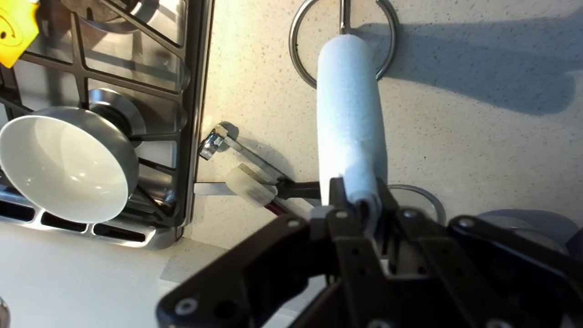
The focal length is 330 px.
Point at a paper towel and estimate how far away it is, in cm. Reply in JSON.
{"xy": [351, 126], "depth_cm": 17.4}
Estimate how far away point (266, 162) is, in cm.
54.7
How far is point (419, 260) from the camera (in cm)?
10.0
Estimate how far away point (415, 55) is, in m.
0.433
